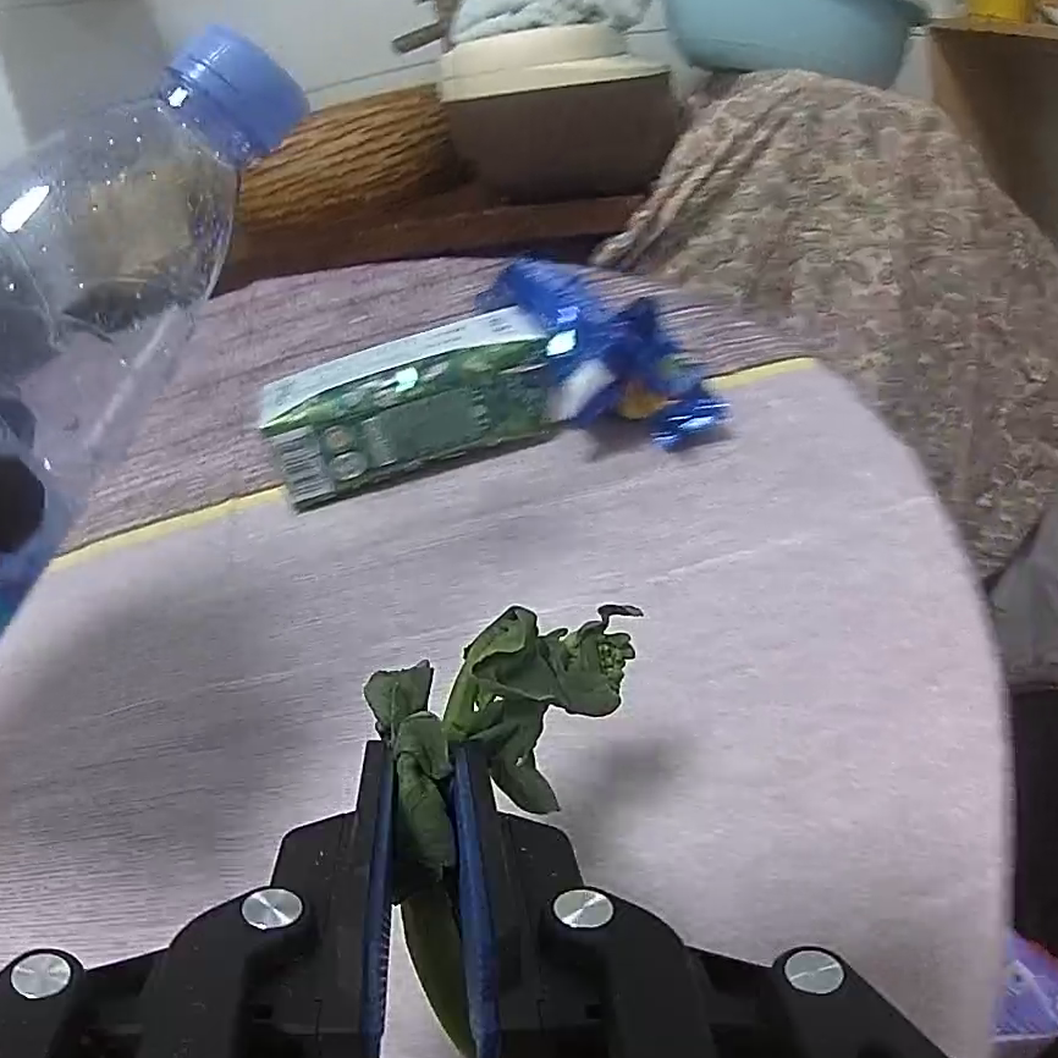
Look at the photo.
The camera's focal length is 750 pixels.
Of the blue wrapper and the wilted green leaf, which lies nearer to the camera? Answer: The wilted green leaf
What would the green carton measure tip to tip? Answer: 116 mm
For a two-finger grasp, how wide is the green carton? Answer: 55 mm
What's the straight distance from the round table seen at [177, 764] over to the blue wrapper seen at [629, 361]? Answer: 214 mm
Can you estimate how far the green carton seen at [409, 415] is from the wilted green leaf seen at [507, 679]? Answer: 188 mm
